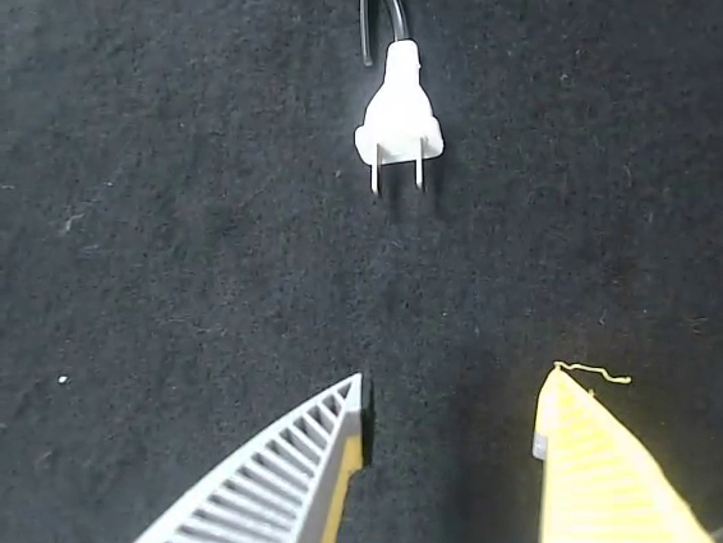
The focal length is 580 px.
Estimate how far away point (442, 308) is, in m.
0.157
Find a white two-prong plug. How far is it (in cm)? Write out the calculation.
Pixel: (399, 125)
Edges: (357, 129), (430, 107)
Apparent size = √((430 - 357)² + (129 - 107)²) = 76 px
Real size ≈ 2.2 cm
Distance from the camera = focal length × real size / apparent size = 580 × 2.2 / 76 = 16.8 cm
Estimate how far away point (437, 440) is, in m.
0.149
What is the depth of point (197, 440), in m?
0.161
